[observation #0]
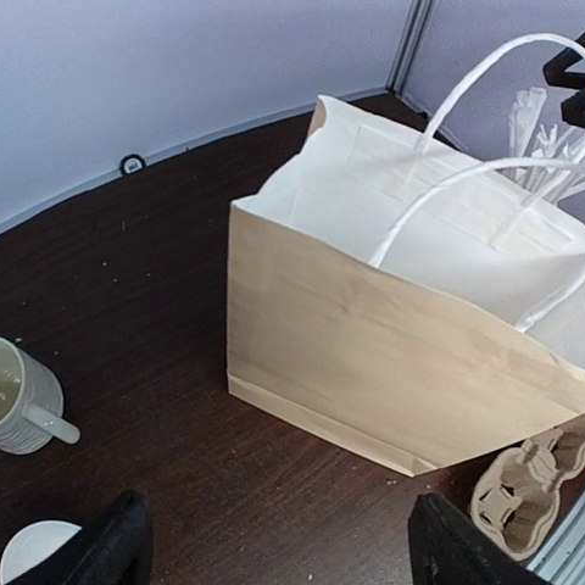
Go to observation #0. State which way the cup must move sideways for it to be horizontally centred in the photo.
right

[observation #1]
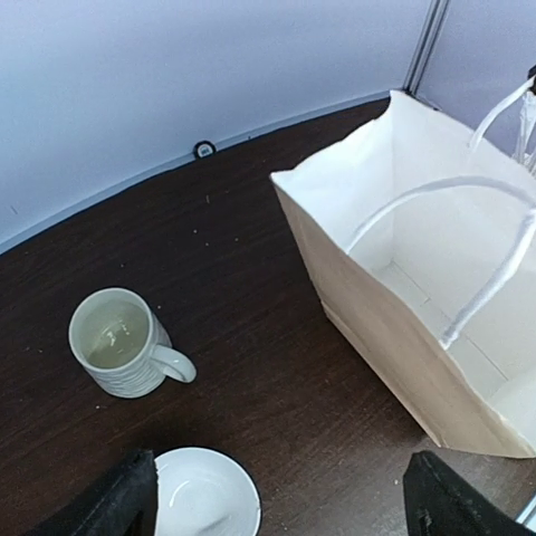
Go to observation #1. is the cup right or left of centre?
left

